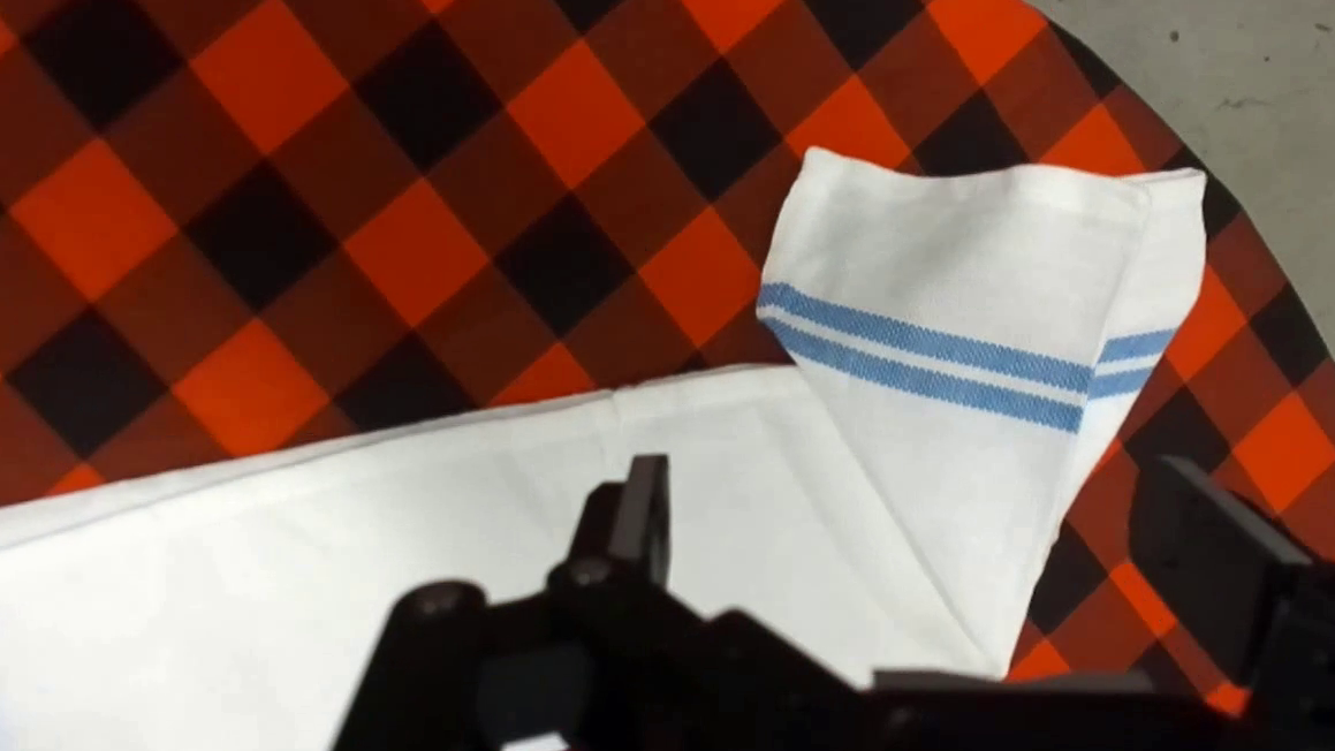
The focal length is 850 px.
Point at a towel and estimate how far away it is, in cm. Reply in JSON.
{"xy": [975, 301], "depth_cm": 30.6}
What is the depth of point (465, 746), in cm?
8.6
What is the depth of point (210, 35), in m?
0.305
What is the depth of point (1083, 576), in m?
0.383
